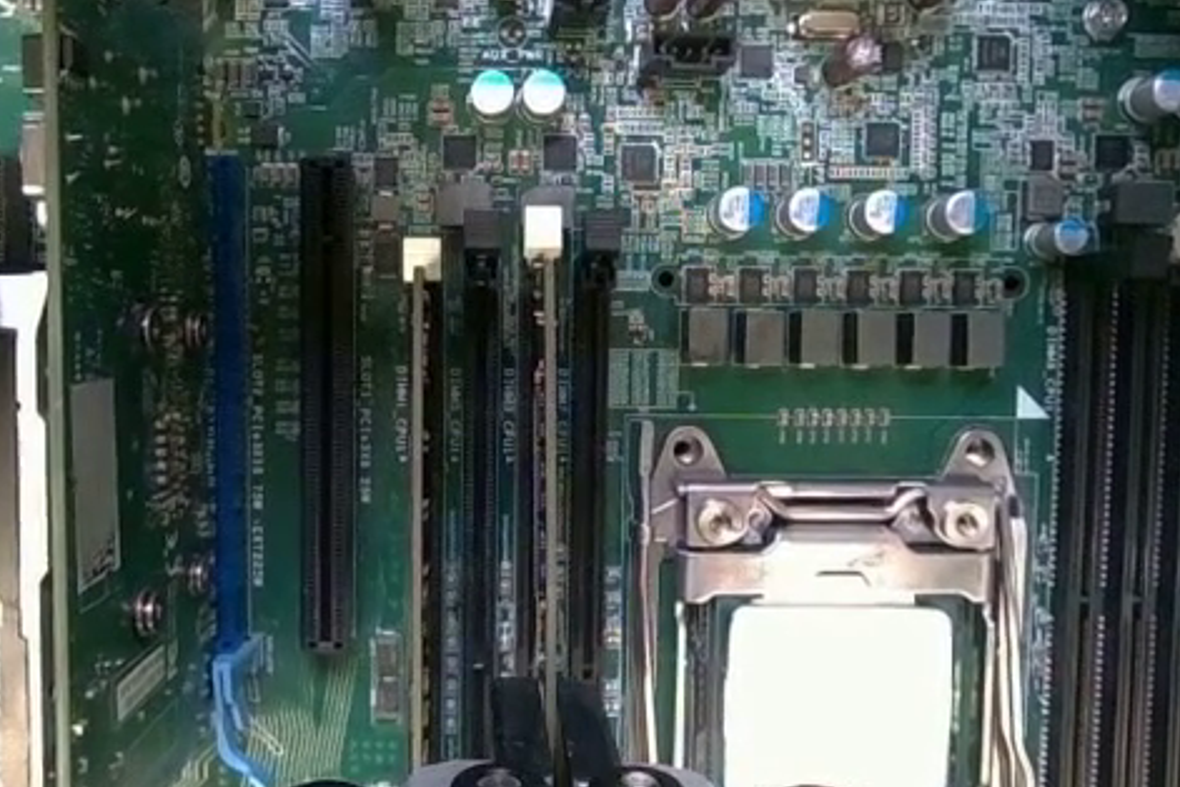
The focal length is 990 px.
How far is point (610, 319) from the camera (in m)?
0.18
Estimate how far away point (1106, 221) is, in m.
0.18
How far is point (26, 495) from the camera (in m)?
0.12
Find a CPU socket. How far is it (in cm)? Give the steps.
Position in the image: (838, 645)
Edge pixels: (680, 641), (1020, 641)
Size in pixels = 1020 - 680 = 340 px
True size ~ 6.5 cm
Depth = focal length * true size / size in pixels = 990 * 6.5 / 340 = 18.9 cm
